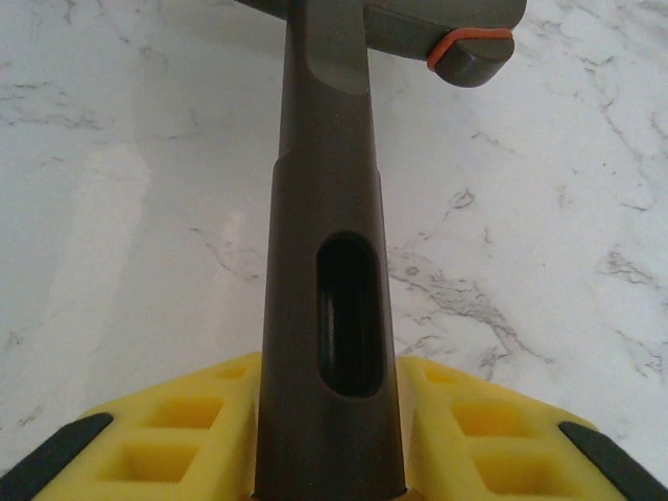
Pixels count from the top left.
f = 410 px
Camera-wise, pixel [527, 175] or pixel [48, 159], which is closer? Pixel [48, 159].
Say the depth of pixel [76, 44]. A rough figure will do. Approximately 16 cm.
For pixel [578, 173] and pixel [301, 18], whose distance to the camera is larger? Pixel [578, 173].
